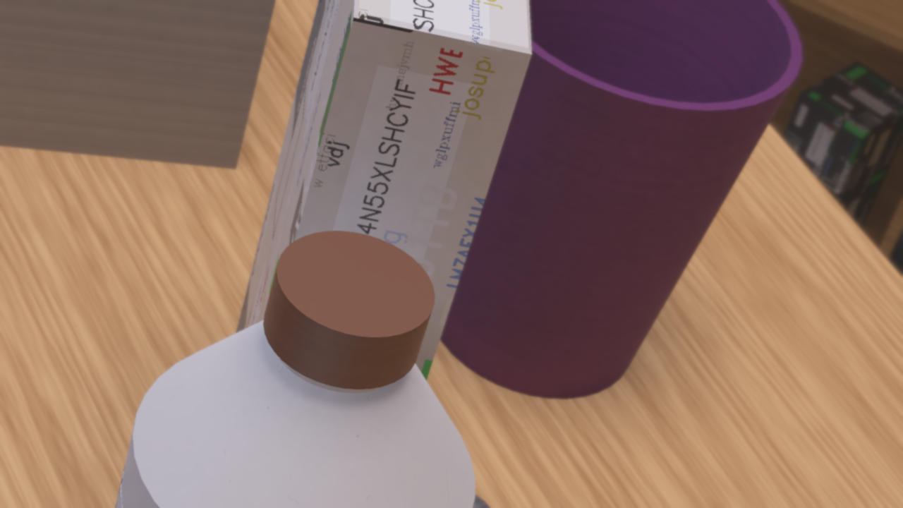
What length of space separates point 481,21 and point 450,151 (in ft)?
0.092

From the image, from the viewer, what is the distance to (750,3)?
0.625 metres

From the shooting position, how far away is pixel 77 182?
0.668 m

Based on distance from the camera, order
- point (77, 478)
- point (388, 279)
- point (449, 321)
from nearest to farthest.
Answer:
1. point (388, 279)
2. point (77, 478)
3. point (449, 321)

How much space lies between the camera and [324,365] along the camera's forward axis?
418mm

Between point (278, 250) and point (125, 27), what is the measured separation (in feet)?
0.532

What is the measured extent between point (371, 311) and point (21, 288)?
23.2 centimetres

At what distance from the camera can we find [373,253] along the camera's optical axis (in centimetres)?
43.2

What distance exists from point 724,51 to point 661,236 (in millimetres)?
63

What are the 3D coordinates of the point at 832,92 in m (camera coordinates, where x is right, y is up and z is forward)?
(0.307, 0.131, 1.853)

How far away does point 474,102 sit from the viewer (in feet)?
1.486

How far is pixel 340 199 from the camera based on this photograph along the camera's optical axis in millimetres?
468

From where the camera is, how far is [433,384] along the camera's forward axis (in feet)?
2.092

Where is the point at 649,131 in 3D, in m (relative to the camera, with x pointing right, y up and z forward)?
(0.049, 0.031, 0.573)

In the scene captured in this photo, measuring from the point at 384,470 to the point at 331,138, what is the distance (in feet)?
0.233

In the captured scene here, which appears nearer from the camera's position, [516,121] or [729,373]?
[516,121]

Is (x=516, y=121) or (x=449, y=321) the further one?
(x=449, y=321)

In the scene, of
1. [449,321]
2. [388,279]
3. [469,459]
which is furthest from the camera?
[449,321]

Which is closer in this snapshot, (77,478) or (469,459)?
(469,459)

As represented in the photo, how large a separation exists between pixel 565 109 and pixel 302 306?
0.175 meters

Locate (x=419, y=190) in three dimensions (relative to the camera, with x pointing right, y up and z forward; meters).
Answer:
(-0.007, 0.013, 0.466)

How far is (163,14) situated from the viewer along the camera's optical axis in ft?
2.138

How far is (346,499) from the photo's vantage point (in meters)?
0.426
